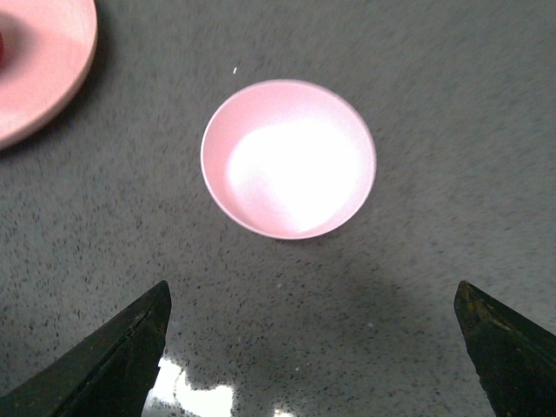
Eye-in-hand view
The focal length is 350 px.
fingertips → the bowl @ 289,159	7.9 inches
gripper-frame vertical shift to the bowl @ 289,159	1.5 inches down
